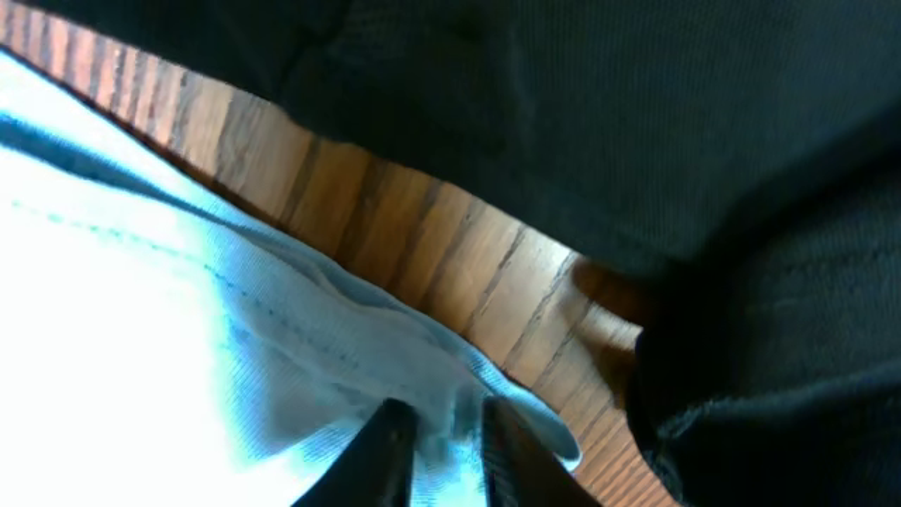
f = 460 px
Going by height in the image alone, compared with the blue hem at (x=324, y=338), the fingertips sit lower.
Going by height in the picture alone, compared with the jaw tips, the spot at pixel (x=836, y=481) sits lower.
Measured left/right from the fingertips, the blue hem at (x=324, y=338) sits 2.3 cm to the left.
